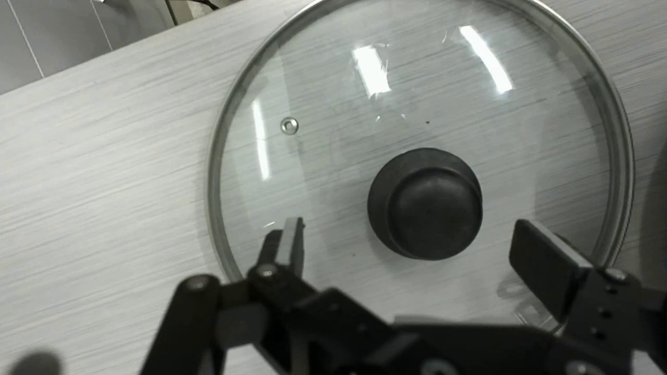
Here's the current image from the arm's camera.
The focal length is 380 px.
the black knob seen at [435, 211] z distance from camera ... 17.9 centimeters
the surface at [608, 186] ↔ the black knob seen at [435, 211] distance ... 13.5 centimeters
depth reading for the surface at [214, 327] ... 9.4 centimeters
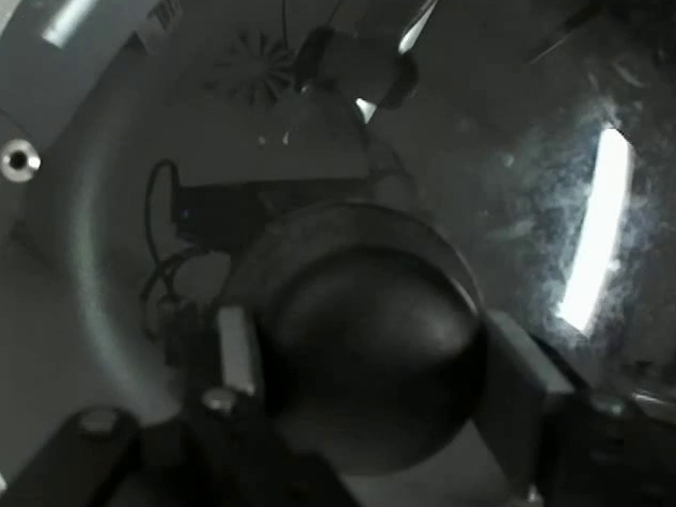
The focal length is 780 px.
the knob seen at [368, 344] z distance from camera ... 15.8 centimeters
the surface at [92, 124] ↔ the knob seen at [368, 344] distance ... 10.0 centimeters
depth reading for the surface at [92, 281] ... 20.9 centimeters
